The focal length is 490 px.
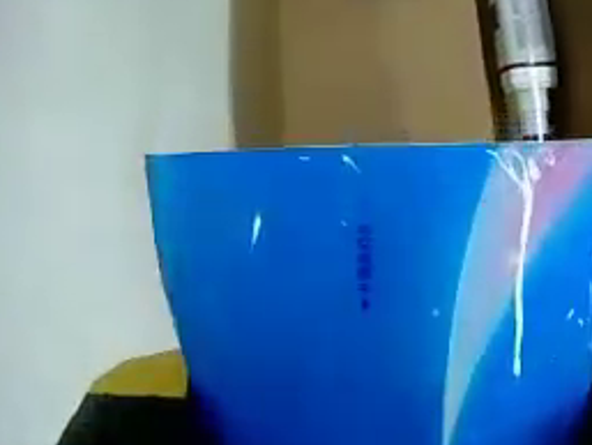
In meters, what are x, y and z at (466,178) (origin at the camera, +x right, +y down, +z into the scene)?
(0.025, -0.006, 0.068)

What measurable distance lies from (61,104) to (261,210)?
26.0cm

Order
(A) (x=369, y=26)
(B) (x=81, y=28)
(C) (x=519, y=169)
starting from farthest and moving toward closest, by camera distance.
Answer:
(B) (x=81, y=28) > (A) (x=369, y=26) > (C) (x=519, y=169)

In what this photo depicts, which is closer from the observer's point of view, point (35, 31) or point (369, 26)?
point (369, 26)

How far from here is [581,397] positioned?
0.247 ft

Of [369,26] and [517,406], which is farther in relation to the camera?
[369,26]

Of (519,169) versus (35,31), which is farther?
(35,31)

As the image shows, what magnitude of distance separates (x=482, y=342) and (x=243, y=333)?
39mm

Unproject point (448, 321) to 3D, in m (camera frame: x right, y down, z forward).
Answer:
(0.023, 0.016, 0.072)

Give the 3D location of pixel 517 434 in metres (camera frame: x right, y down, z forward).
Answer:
(0.037, 0.039, 0.074)

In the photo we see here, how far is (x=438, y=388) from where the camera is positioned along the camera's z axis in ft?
0.24

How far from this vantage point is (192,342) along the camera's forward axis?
8.5 cm

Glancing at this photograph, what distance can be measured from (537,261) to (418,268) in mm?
20

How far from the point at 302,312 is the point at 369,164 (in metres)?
0.03

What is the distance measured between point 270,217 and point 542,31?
0.20 metres

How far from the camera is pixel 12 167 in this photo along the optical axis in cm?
28.8

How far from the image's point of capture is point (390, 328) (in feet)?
0.24

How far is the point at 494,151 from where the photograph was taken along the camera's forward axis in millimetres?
66

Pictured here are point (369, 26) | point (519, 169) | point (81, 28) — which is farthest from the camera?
point (81, 28)

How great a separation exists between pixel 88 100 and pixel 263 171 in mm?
246

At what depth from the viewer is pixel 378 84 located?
0.25 metres

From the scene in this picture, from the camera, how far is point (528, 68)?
207 mm

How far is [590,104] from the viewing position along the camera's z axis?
18.2 cm
